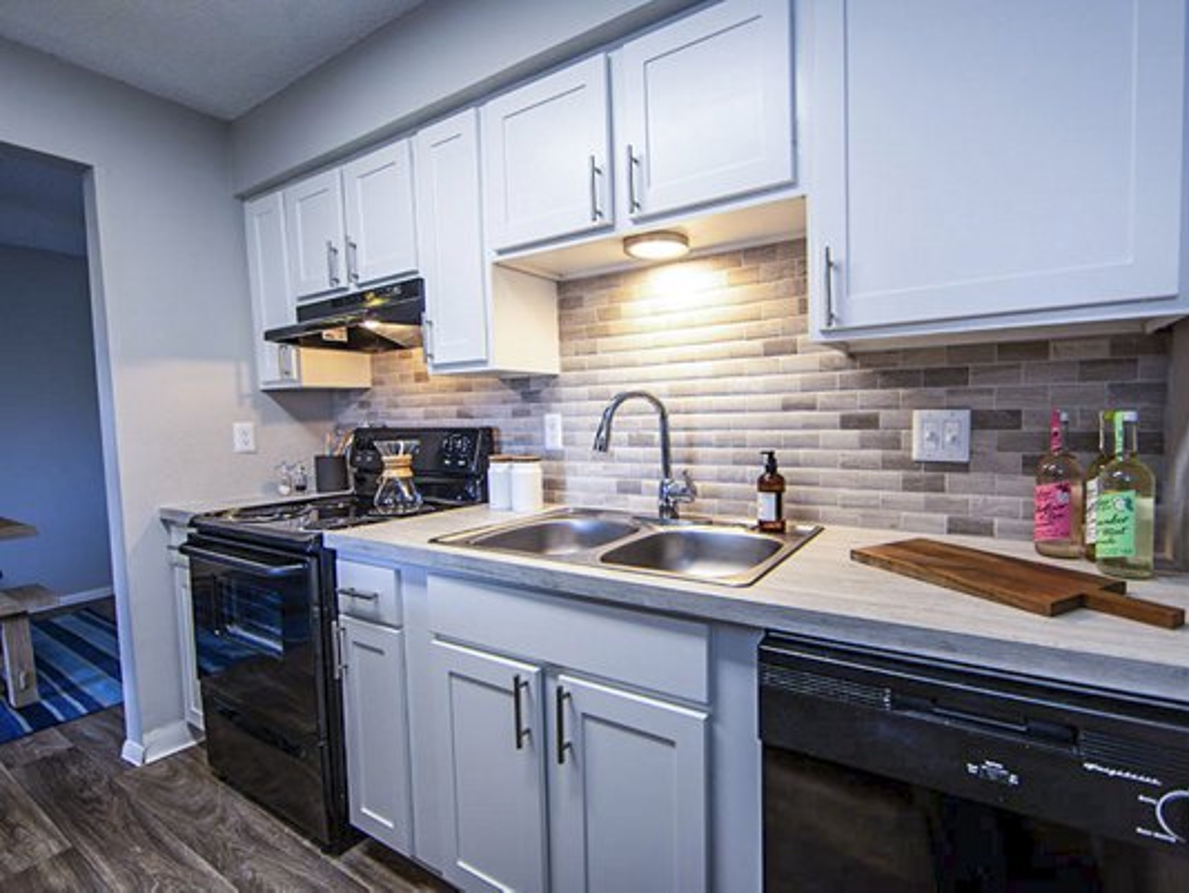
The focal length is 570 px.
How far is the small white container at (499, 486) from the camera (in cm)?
189.6
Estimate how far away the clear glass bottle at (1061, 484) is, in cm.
113.9
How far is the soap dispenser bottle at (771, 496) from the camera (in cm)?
143.7
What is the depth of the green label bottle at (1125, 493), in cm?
99.5
